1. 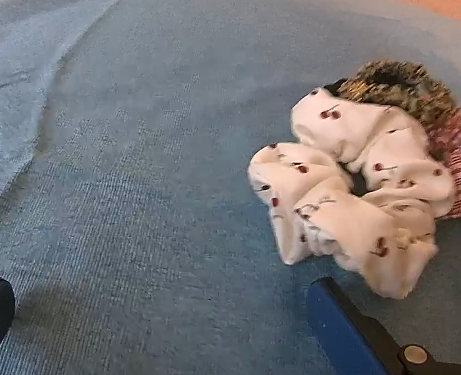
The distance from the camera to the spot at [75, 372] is 9 cm.
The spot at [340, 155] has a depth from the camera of 14 cm.
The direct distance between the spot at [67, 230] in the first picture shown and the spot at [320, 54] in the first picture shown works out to 23 cm.
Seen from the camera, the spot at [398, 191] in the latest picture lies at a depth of 12 cm.
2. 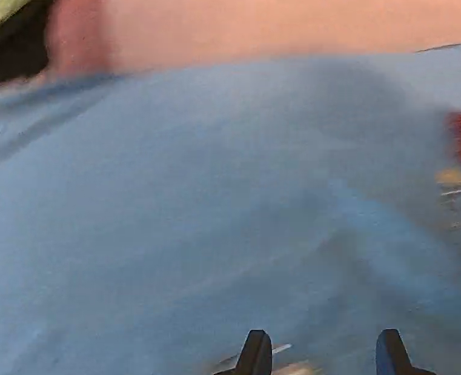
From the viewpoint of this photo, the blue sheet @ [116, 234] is 25 cm away.
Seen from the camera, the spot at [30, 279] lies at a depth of 23 cm.
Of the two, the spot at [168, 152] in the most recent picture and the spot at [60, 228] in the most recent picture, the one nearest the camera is the spot at [60, 228] in the most recent picture.
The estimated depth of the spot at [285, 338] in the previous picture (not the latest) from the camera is 11 cm.
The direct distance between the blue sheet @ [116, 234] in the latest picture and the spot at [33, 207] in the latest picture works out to 10 cm.
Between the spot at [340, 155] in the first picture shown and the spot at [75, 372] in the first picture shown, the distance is 13 cm.
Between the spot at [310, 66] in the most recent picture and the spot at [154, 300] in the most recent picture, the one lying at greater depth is the spot at [310, 66] in the most recent picture.
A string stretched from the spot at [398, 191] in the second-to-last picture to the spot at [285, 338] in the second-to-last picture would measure 7 cm.
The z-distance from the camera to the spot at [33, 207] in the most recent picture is 29 cm.
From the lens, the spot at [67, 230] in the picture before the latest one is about 12 cm away.
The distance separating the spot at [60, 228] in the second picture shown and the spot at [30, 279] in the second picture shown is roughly 5 cm.
